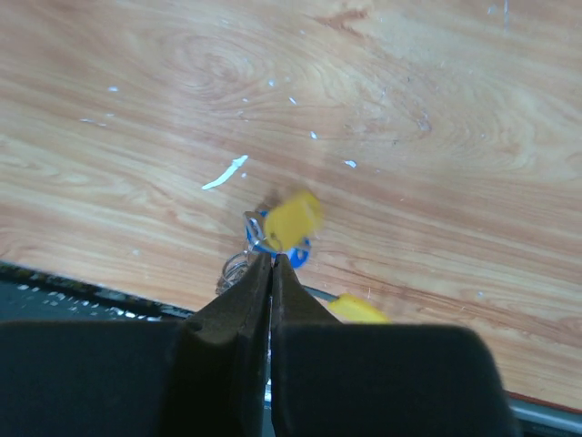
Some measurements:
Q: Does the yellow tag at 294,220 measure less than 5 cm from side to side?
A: Yes.
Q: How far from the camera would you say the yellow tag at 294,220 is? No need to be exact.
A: 21 cm.
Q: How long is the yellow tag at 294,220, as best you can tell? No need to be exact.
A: 4 cm.
